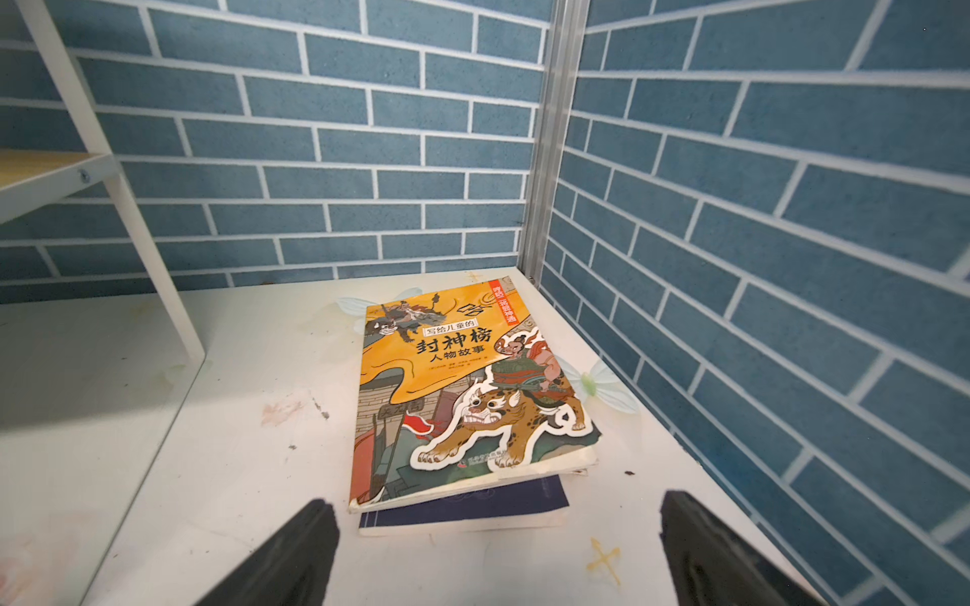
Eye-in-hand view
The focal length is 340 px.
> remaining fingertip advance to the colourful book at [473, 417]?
approximately 14.4cm
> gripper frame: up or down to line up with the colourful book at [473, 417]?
down
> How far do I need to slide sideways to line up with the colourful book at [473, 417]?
left 1.4cm
